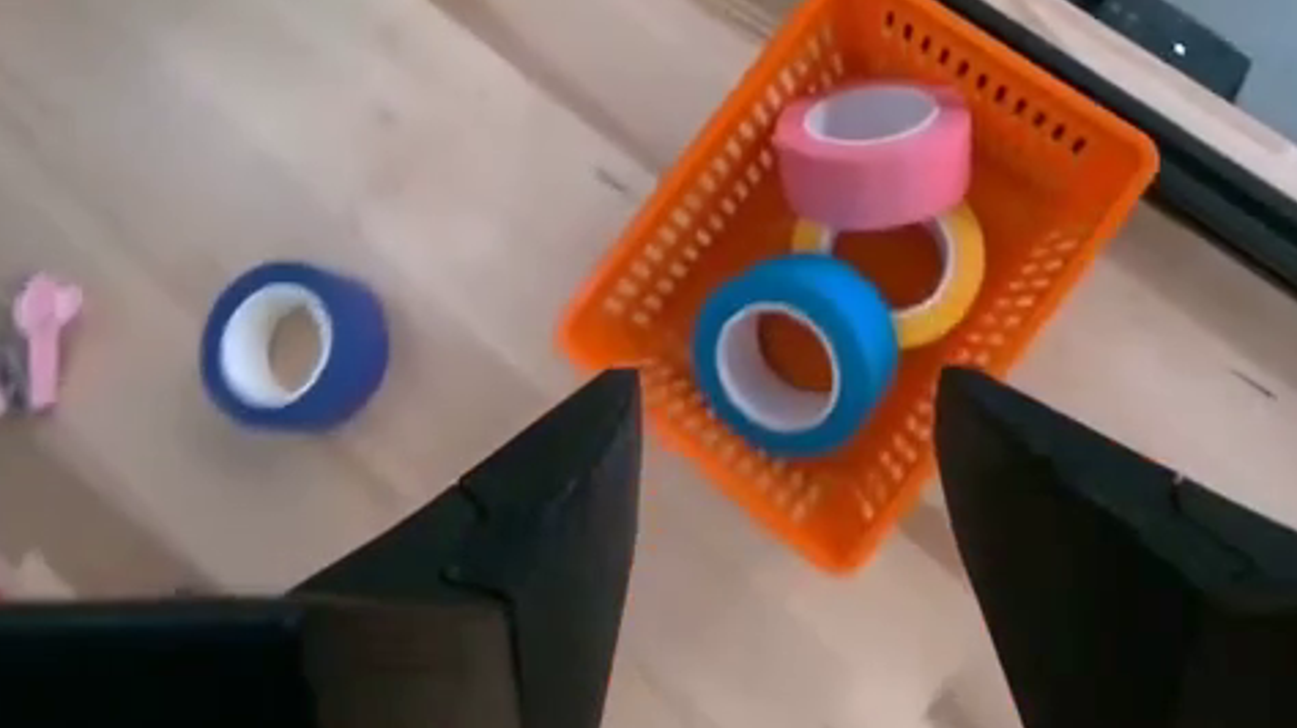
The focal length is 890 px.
Suppose you set the orange bin near 1063,157 and the pink tape roll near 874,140 one over the other. Which one could be fully concealed beneath the other, the pink tape roll or the orange bin near 1063,157? Answer: The pink tape roll
If the orange bin near 1063,157 slid sideways at a constant speed, which way, left or right, would get it out of the photo sooner? Answer: Right
Would a sleeve tailored to the orange bin near 1063,157 be too loose on the pink tape roll? Answer: Yes
